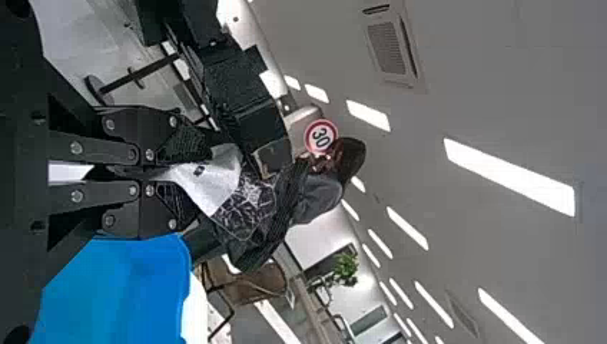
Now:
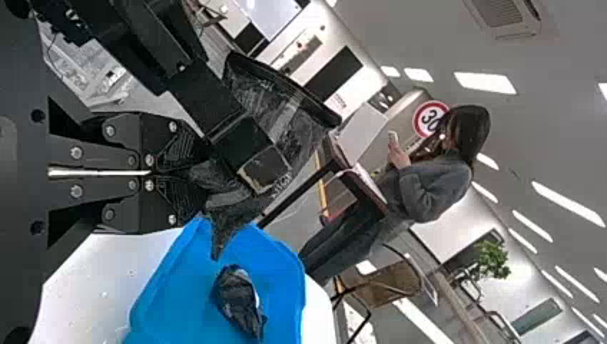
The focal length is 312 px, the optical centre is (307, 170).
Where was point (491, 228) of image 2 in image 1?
[349, 242]
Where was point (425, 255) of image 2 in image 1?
[291, 262]
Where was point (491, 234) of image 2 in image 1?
[348, 247]
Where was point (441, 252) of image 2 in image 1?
[305, 260]
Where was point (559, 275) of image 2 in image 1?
[390, 287]
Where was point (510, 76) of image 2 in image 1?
[388, 116]
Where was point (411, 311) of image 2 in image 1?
[269, 313]
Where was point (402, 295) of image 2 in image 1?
[266, 296]
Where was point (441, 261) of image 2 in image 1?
[303, 268]
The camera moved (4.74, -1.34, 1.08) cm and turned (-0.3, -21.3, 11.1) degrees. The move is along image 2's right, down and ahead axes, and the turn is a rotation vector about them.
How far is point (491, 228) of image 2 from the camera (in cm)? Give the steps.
In image 1: (349, 242)
Lens distortion: small
Without the rotation = (349, 242) rotated by (0.3, 21.3, -11.1) degrees = (495, 227)
Shift in x = 495 - 491 = 4 px, too small to triangulate
Estimated depth ≈ 581.4 cm
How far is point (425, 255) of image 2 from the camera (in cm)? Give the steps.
In image 1: (291, 262)
Lens distortion: small
Without the rotation = (291, 262) rotated by (0.3, 21.3, -11.1) degrees = (429, 256)
Shift in x = 429 - 425 = 4 px, too small to triangulate
Estimated depth ≈ 591.5 cm
